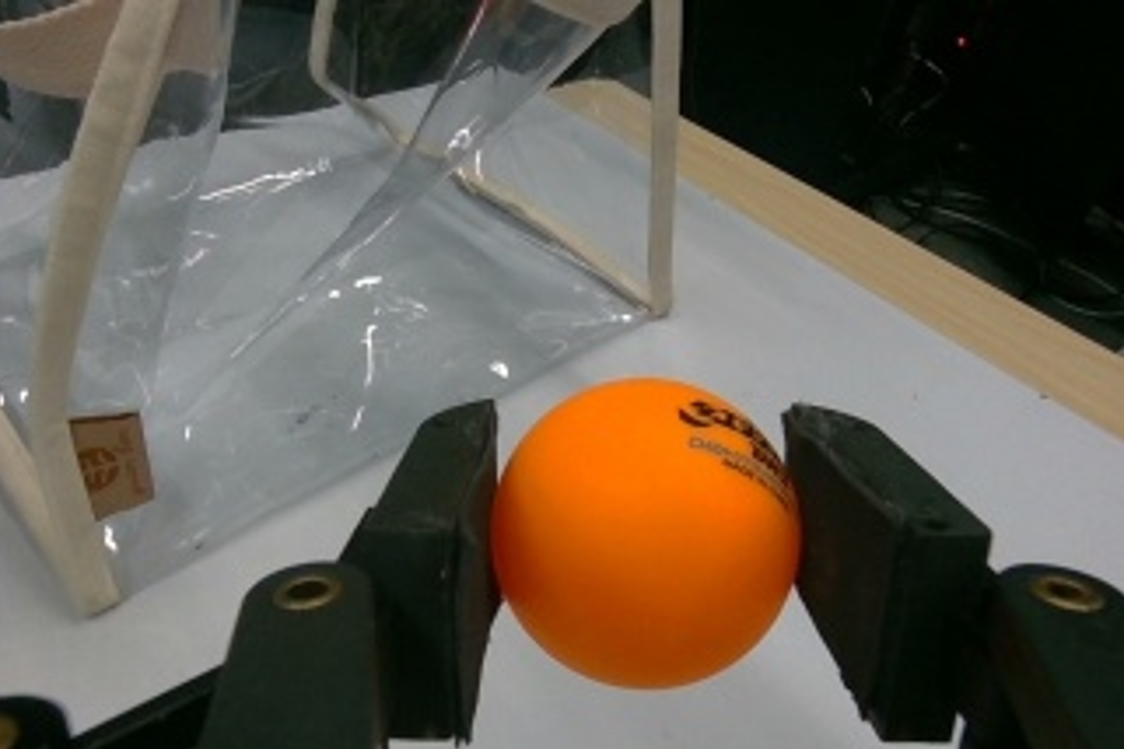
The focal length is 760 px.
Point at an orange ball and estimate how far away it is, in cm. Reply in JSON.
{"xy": [646, 502], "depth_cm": 8.3}
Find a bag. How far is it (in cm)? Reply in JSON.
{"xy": [257, 222], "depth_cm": 37.5}
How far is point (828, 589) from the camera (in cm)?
8.5
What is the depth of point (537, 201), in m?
0.403
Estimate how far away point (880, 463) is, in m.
0.083
